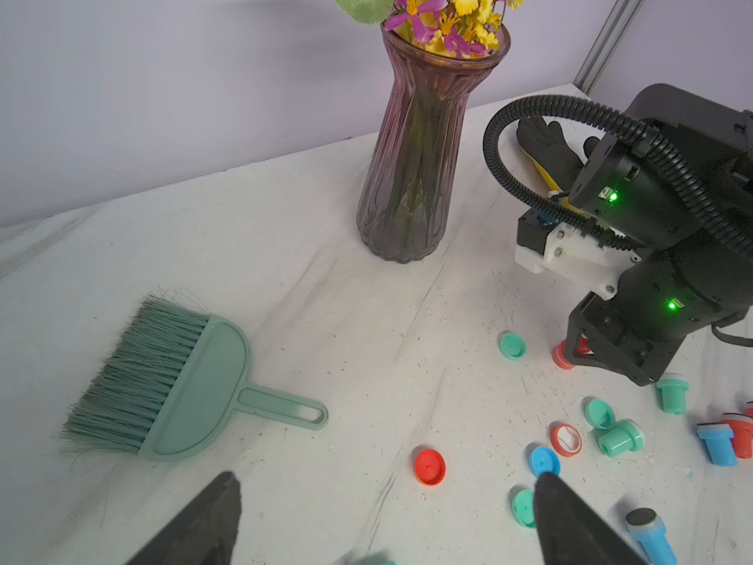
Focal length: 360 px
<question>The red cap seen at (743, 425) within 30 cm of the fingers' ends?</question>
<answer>No.</answer>
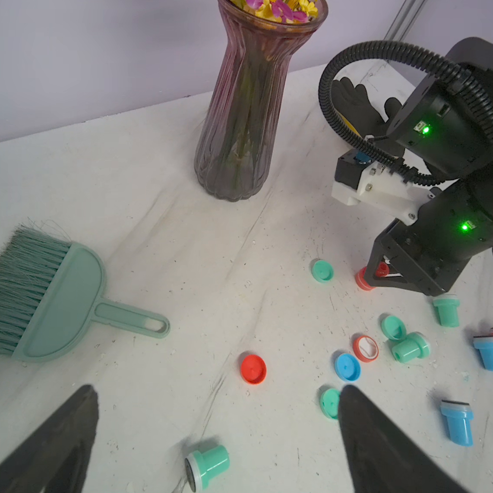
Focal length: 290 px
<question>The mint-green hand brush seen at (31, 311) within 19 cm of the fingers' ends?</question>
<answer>No.</answer>
